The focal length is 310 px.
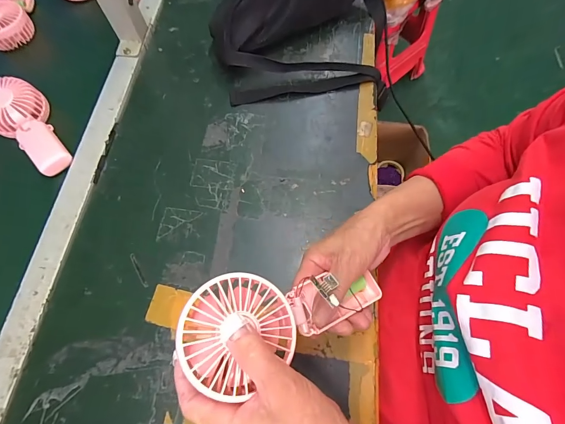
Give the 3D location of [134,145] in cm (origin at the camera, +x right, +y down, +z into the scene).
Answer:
(-22.5, -10.1, 47.5)

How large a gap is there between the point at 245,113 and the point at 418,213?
0.297m

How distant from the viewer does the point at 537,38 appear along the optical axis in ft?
4.589

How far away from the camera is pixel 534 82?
1319 millimetres

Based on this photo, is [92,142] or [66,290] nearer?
[66,290]

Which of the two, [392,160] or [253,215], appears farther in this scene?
[392,160]

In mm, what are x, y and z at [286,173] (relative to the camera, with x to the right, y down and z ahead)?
(6, -55, 440)

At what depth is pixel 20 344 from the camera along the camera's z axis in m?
0.362

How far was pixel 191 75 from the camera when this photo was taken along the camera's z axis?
20.54 inches

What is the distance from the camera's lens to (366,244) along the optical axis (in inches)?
11.18

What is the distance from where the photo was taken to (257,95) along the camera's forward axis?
1.608 feet

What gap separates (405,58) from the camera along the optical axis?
116.3cm

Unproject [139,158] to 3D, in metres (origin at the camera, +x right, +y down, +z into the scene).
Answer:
(-0.214, -0.080, 0.467)

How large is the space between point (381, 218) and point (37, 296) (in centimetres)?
41.7

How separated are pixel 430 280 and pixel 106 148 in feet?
1.541

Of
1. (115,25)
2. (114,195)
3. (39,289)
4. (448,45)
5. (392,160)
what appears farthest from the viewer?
(448,45)

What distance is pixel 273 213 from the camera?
418 millimetres

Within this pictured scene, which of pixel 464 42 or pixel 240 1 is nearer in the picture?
pixel 240 1

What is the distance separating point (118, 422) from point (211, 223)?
23.9 cm

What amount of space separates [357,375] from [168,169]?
0.365 m

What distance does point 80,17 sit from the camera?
595 mm

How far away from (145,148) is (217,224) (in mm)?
176

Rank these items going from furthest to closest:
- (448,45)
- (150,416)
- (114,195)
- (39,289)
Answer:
1. (448,45)
2. (114,195)
3. (39,289)
4. (150,416)
